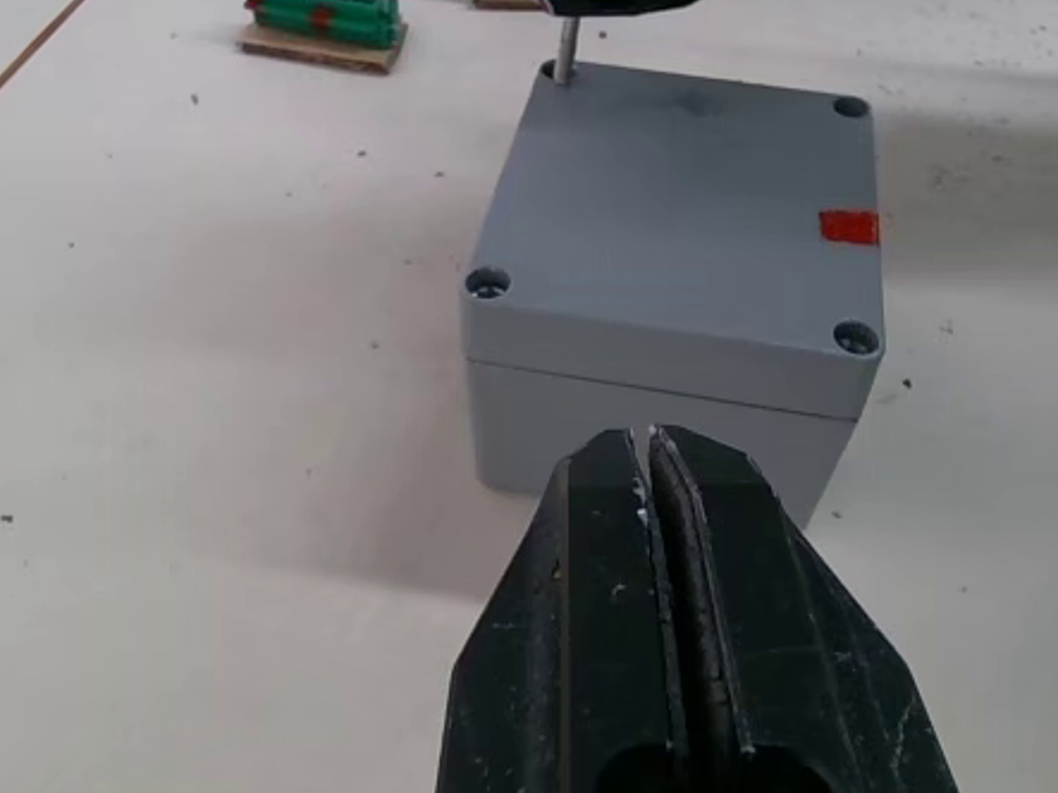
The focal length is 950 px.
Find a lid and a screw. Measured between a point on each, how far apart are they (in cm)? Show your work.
Lid: at (708, 192), depth ≈ 16.9 cm
Screw: at (569, 44), depth ≈ 18.2 cm
Offset across the image ≈ 4.0 cm
Depth offset = 18.2 - 16.9 = 1.3 cm
Straight-line distance = √(offset across the image² + depth offset²) = √(4.0² + 1.3²) = 4.2 cm
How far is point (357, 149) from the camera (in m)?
0.263
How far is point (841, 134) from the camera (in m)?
0.182
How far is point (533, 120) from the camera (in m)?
0.180
